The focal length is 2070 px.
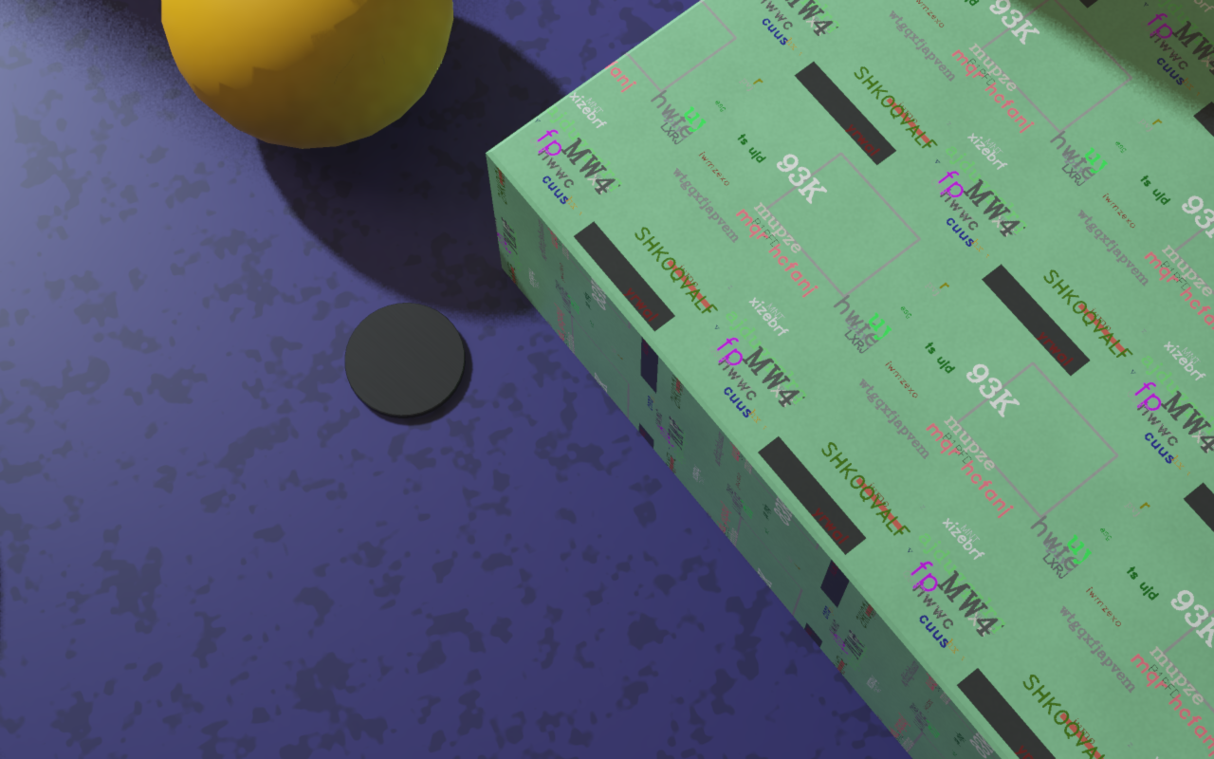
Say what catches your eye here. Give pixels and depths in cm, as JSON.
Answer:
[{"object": "coin", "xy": [405, 360], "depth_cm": 43.1}]

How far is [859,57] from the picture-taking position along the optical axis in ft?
1.283

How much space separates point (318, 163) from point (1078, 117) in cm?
16.3

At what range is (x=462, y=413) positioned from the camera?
42.9 cm

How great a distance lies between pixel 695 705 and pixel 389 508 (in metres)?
0.074

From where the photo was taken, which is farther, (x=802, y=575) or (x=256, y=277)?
(x=256, y=277)

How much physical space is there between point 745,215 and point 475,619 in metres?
0.100

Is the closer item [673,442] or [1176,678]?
[1176,678]

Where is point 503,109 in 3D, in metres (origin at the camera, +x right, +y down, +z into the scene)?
(-0.023, -0.059, 0.452)

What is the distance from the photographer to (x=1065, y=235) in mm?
379

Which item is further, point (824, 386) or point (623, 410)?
point (623, 410)

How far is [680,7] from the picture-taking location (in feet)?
1.510

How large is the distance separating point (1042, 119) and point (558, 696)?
146 mm

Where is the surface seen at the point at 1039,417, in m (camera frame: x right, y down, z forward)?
(0.077, 0.007, 0.367)

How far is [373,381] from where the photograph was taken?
0.429 meters

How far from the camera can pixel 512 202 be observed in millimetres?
393

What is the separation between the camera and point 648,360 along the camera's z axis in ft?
1.251

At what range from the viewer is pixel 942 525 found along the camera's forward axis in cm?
36.1
